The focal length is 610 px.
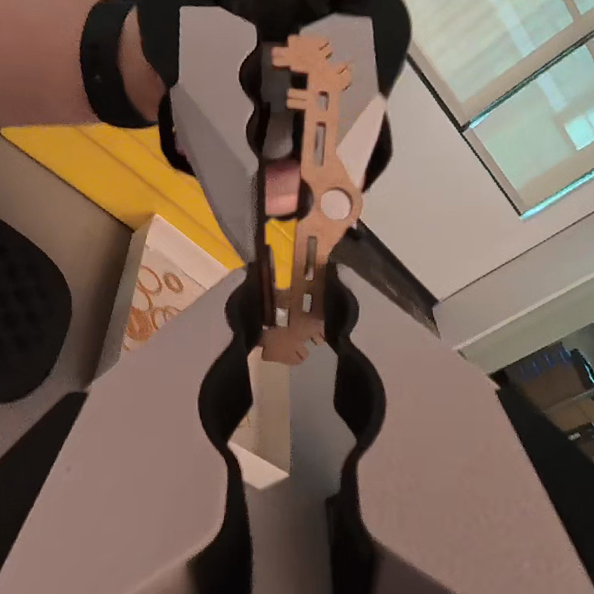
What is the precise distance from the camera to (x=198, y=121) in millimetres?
175

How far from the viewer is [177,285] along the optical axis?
0.56 metres

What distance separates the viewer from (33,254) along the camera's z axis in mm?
414

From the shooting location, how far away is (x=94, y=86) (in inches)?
12.58

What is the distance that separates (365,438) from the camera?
9.9cm

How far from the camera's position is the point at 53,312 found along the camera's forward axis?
401 mm

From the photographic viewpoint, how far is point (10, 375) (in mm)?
353

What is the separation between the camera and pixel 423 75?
300.9 cm

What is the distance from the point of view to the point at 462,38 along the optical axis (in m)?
2.94
